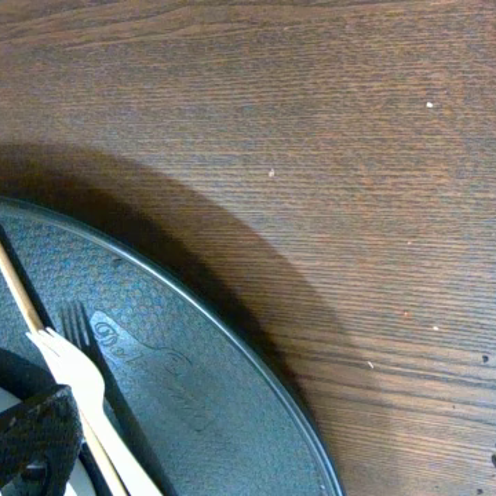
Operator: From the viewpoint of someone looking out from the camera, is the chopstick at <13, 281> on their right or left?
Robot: left
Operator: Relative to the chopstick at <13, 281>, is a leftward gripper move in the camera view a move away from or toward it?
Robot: toward
